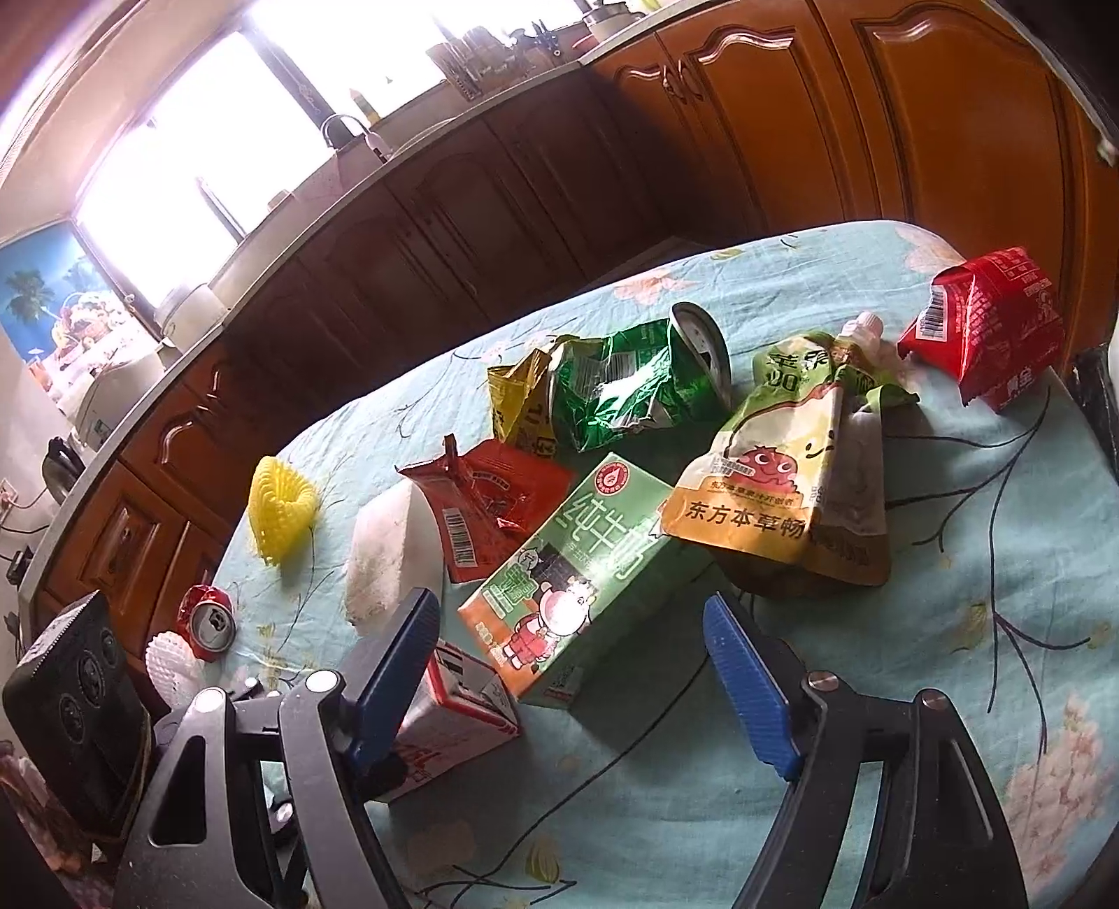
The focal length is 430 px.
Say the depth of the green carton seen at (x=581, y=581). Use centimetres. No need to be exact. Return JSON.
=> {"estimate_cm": 14}
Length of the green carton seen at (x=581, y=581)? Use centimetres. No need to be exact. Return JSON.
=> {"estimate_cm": 8}
